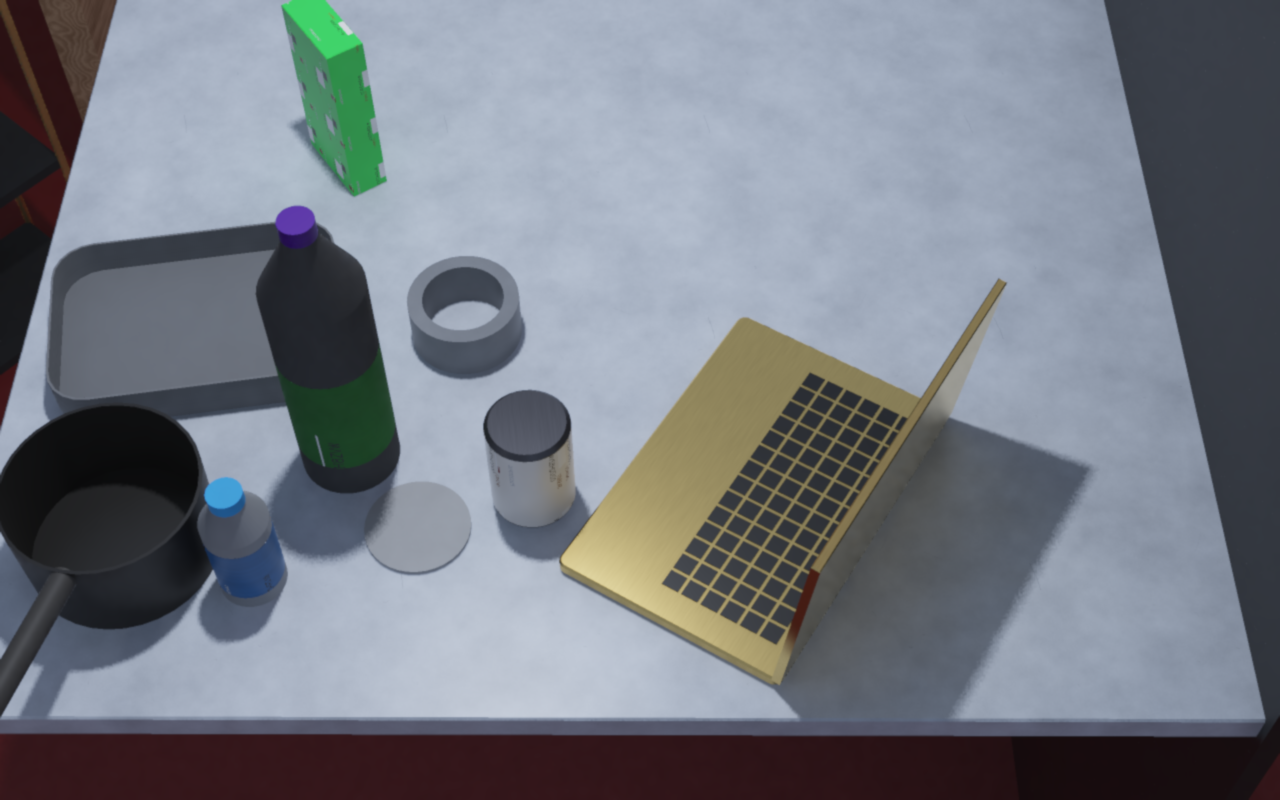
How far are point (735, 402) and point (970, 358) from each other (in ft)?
0.749

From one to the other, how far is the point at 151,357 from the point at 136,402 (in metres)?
0.074

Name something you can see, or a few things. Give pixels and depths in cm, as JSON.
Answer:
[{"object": "can", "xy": [530, 457], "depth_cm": 144.8}, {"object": "laptop", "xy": [763, 492], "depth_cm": 154.0}]

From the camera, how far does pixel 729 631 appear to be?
57.47 inches

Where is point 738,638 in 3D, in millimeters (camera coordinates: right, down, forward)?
(82, 198, 1456)

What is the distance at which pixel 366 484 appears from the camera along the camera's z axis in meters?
1.553

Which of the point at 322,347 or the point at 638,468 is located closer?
the point at 322,347

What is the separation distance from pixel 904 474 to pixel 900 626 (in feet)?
0.419

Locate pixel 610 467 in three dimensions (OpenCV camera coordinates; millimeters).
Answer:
(-26, 60, 1572)

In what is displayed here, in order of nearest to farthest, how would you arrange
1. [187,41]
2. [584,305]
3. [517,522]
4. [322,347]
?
[322,347] → [517,522] → [584,305] → [187,41]

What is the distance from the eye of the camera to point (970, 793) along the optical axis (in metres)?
2.386

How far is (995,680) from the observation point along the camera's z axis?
1.445 m

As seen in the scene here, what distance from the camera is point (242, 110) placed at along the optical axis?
1.843m

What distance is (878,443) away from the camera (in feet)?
5.152

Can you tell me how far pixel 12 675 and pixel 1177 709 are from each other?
3.013ft

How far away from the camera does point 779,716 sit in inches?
56.18

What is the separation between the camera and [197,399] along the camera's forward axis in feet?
5.231

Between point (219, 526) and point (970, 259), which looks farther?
point (970, 259)
